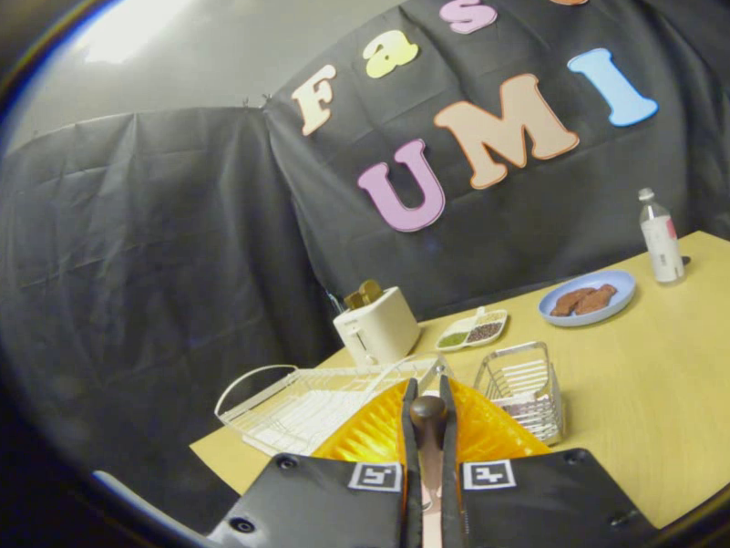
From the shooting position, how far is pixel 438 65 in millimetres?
742

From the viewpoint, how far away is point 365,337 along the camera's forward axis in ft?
2.137

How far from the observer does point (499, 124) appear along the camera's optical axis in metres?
0.704

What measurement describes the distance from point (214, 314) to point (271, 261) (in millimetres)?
338

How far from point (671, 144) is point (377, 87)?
100.1 centimetres

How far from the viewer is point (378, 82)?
0.897m

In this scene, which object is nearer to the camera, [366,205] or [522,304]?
[522,304]

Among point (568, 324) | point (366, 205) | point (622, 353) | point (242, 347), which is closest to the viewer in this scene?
point (622, 353)

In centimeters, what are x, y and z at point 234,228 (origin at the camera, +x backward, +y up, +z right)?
(-109.3, 19.6, -52.4)

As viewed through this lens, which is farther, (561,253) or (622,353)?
(561,253)

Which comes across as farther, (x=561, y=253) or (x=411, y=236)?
(x=411, y=236)

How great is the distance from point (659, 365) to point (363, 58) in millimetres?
1367

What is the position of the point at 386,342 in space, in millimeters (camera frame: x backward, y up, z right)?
(-645, -173, 44)

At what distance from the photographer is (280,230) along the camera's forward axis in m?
1.245

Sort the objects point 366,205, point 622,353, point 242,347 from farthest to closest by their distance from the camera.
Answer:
point 366,205
point 242,347
point 622,353

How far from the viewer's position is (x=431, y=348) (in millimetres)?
658

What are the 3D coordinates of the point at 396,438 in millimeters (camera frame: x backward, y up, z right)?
(-92, -67, 8)

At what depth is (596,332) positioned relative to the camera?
36.1 cm

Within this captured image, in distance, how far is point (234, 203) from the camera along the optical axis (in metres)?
1.119

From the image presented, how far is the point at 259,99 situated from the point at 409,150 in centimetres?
102.3

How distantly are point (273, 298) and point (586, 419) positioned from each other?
3.506ft

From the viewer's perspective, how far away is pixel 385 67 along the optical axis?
0.859 m

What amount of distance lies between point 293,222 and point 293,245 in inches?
5.09
